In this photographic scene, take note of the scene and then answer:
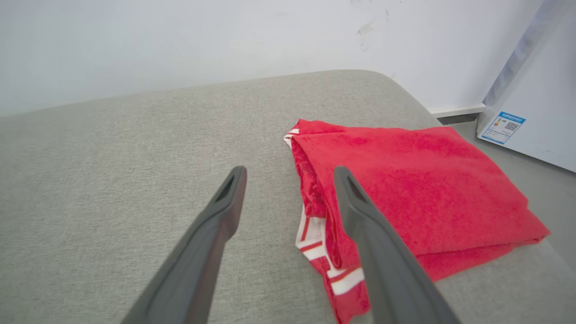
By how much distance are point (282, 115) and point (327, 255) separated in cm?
20.3

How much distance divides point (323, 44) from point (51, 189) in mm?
582

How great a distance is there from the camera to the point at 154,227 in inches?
7.93

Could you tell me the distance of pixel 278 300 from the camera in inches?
6.54

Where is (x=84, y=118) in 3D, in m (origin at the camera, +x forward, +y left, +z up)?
(0.344, 0.327, 0.066)

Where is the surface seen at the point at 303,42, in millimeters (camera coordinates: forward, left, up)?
(548, -43, 293)

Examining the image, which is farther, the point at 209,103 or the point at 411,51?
the point at 411,51

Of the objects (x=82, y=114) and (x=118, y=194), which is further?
(x=82, y=114)

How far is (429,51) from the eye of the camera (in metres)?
0.606

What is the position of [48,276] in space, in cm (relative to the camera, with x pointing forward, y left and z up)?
(17.4, 20.4, -10.1)

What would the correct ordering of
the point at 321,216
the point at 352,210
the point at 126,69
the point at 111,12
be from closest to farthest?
the point at 352,210, the point at 321,216, the point at 111,12, the point at 126,69

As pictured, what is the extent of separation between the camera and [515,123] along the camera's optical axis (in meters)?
0.661

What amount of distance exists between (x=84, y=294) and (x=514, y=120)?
1.033m

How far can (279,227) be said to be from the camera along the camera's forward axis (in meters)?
0.202

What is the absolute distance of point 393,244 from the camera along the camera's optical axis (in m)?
0.068

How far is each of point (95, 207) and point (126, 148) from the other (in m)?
0.087

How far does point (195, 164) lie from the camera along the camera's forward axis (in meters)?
0.252

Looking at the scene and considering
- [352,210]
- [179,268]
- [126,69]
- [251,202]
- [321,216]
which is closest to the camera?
[179,268]

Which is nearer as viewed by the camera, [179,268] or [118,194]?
[179,268]

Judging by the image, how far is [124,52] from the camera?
1.641 feet

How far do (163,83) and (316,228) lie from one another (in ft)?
1.860

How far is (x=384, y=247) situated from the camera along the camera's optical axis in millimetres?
68

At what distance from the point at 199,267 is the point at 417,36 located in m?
0.727
